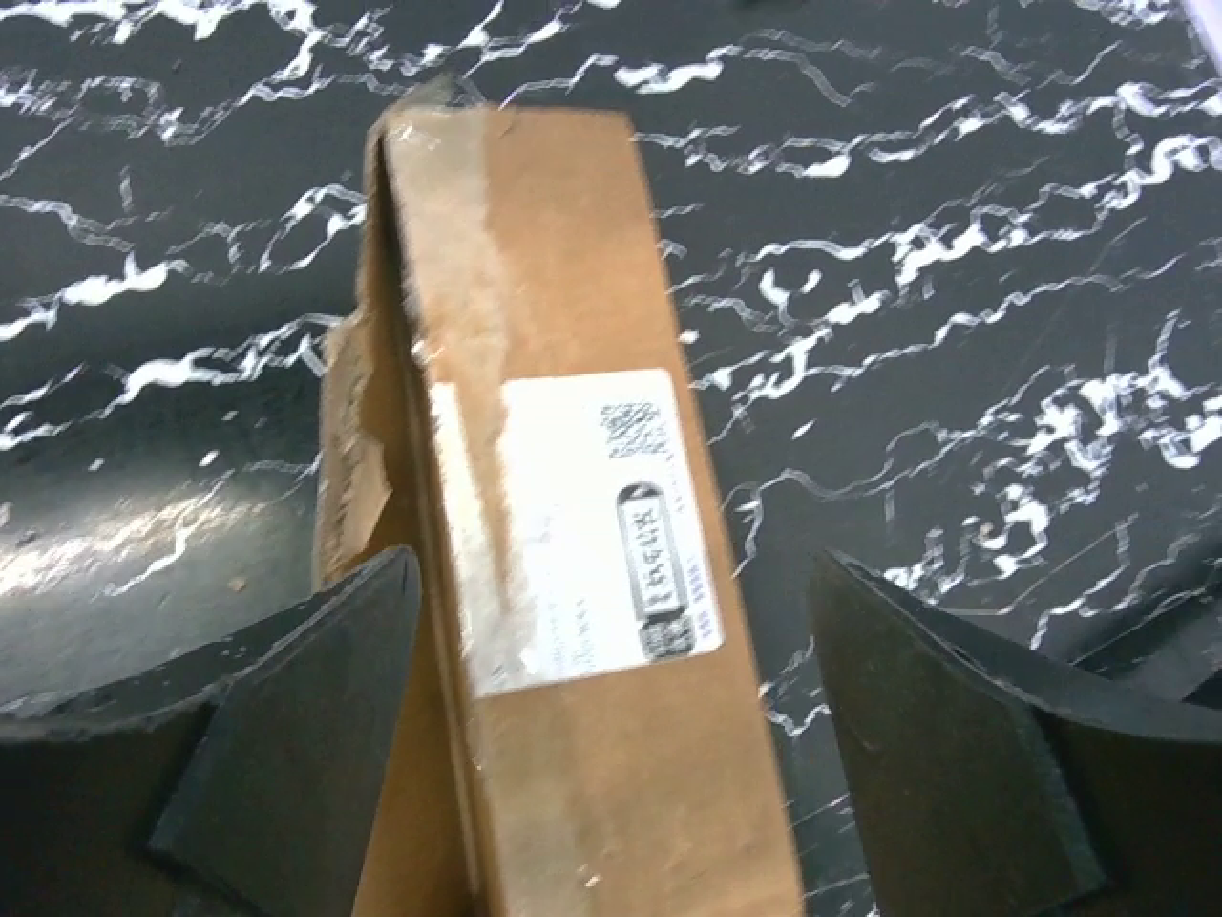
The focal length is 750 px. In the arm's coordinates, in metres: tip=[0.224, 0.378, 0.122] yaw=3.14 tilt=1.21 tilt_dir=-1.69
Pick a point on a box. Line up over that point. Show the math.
Box: pixel (575, 480)
Where the gripper would land: (566, 591)
Gap right in the image ≈ 0.002 m
Gap up in the image ≈ 0.028 m
Image right, in the arm's axes = (cos(yaw), sin(yaw)) = (cos(3.14), sin(3.14)) = (-1.000, 0.002)
Image up, in the arm's axes = (-sin(yaw), cos(yaw)) = (-0.002, -1.000)
Move = gap right * image right + gap up * image up = 0.002 * (-1.000, 0.002) + 0.028 * (-0.002, -1.000) = (-0.002, -0.028) m
New position = tip + move = (0.224, 0.378) + (-0.002, -0.028) = (0.222, 0.350) m
Distance to move = sqrt((-0.002)^2 + (-0.028)^2) = 0.028 m
Lined up to begin with (within 0.02 m)? 0.028 >= 0.02, so no
